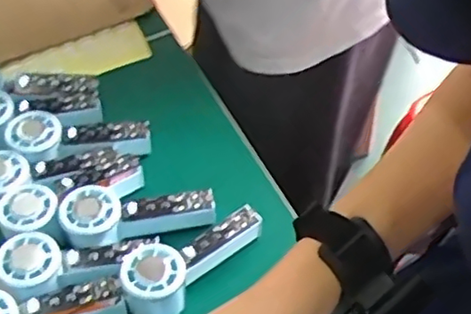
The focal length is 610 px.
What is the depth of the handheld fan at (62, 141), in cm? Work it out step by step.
Endpoints: (4, 138), (150, 129)
Actual size ≈ 15.8 cm
Size in pixels = √((150 − 4)² + (138 − 129)²) = 146 px
Depth = focal length × actual size ÷ size in pixels = 610 × 15.8 ÷ 146 = 66.0 cm
